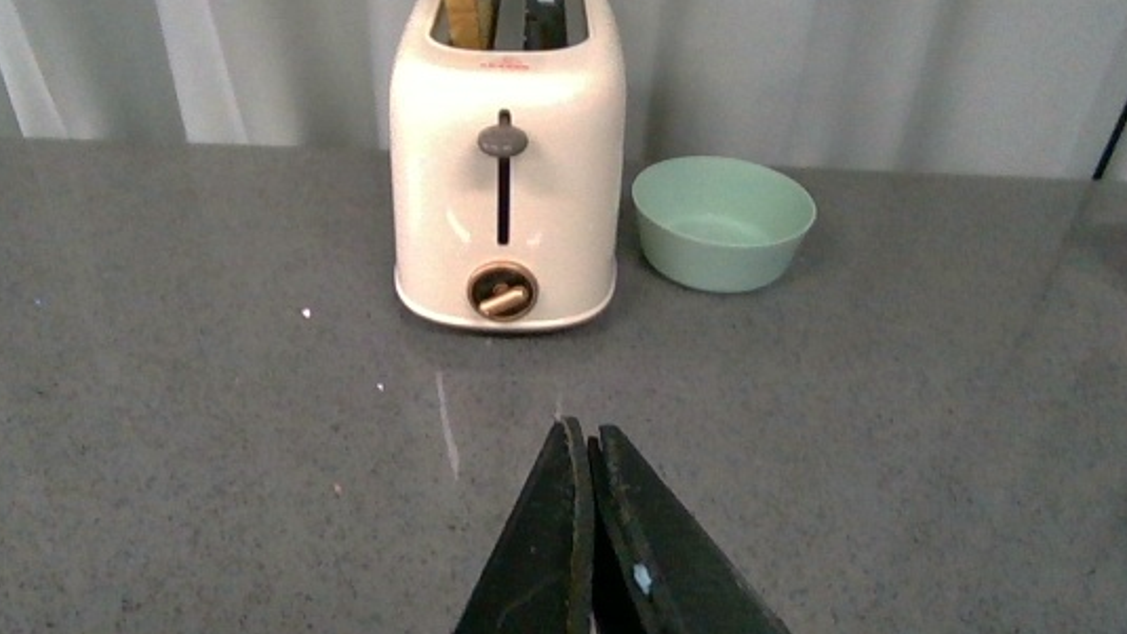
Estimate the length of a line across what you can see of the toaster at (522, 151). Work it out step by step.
Actual span ≈ 12.3 cm
Opposite edges: (390, 151), (622, 151)
Apparent span = 622 − 390 = 232 px
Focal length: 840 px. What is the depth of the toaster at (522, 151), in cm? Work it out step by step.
Depth = focal length × actual span ÷ apparent span = 840 × 12.3 ÷ 232 = 44.5 cm
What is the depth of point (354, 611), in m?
0.348
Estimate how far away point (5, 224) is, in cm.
62.3
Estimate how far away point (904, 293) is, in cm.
55.2
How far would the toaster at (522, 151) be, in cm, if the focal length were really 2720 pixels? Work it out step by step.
Depth = focal length × actual span ÷ apparent span = 2720 × 12.3 ÷ 232 = 144.2 cm
